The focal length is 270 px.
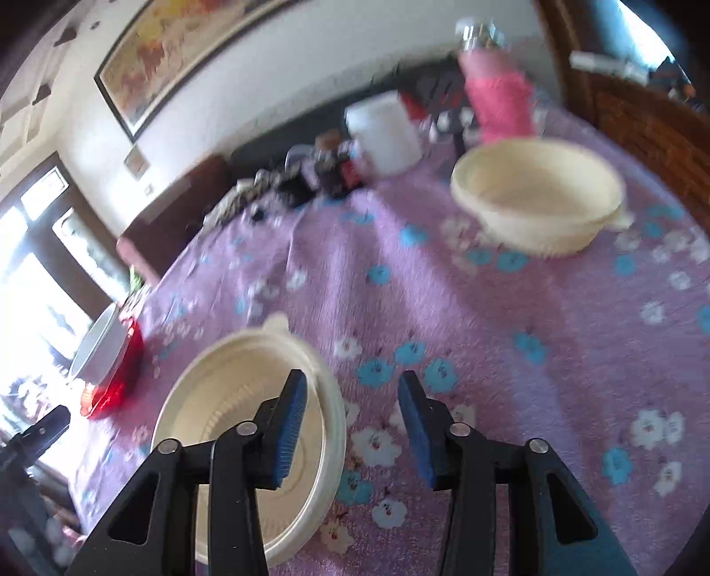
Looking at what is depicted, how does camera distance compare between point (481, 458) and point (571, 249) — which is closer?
point (481, 458)

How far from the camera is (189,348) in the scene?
281 mm

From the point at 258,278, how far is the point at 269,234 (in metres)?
0.108

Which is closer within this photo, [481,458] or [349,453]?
[481,458]

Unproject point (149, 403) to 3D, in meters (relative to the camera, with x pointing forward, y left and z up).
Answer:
(0.247, 0.243, -0.118)

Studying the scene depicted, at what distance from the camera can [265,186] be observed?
1.890ft

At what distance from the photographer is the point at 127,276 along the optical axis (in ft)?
8.222

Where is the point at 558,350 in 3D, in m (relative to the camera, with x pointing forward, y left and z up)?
(0.118, -0.115, -0.025)

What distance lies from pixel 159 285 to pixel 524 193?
64.7 centimetres

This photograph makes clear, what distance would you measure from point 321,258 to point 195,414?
18.6cm

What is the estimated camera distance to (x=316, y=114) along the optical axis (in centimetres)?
120.7

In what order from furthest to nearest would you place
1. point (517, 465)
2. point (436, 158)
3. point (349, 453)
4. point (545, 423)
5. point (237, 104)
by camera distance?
point (237, 104), point (436, 158), point (349, 453), point (545, 423), point (517, 465)

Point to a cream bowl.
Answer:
(231, 421)

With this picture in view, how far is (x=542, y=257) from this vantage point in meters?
0.161

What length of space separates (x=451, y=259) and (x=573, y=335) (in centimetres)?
10.7

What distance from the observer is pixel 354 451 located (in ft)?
0.445

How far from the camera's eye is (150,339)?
35.1 centimetres

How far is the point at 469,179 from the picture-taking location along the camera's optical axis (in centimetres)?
19.6
